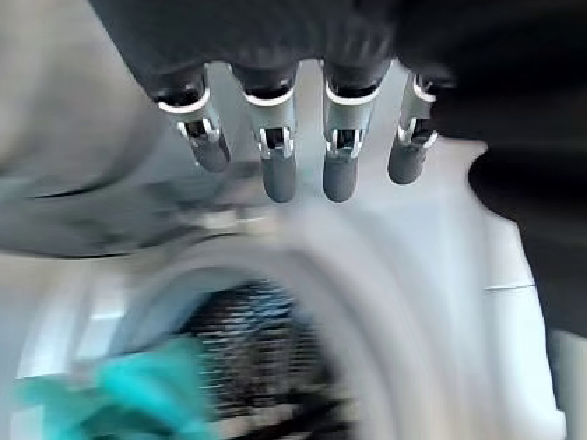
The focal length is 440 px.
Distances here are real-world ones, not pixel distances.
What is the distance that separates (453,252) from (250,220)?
0.480ft

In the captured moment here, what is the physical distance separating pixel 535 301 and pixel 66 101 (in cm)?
27.0

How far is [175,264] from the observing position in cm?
36.4

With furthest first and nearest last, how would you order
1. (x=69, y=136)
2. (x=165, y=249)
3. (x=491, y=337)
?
1. (x=165, y=249)
2. (x=69, y=136)
3. (x=491, y=337)

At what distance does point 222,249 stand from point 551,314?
11.10 inches

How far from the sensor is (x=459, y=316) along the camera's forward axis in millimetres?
226

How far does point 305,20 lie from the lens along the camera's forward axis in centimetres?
7.0

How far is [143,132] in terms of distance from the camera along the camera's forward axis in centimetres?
26.6

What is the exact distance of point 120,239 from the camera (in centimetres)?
36.1

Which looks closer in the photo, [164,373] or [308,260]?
[308,260]

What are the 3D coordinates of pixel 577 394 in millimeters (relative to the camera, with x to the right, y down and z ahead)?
(49, 30, 69)

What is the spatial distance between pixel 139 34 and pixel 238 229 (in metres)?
0.248

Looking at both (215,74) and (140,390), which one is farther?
(140,390)

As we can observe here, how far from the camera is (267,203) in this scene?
315 mm

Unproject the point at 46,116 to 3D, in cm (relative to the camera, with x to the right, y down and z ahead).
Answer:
(-14.0, -5.7, 26.8)

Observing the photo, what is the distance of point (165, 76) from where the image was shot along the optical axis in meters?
0.104

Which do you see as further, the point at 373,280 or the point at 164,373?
the point at 164,373

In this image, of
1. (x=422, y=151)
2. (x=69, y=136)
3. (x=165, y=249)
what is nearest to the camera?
(x=422, y=151)

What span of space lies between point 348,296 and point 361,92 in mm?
167

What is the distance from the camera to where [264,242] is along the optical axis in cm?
31.1

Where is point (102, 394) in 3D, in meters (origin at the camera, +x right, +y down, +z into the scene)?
(-0.161, 0.147, 0.357)

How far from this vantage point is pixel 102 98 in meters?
0.253
